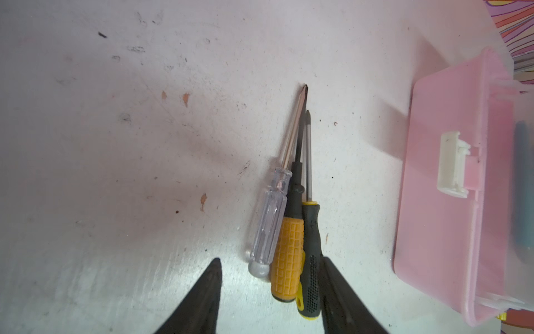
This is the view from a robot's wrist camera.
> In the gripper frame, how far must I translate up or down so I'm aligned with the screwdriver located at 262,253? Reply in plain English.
The up/down move of the end effector in its own frame that lines it up with the screwdriver located at 262,253 is 24 mm down.
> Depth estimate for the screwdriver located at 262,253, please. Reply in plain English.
The camera sees the screwdriver located at 262,253 at a depth of 132 mm.
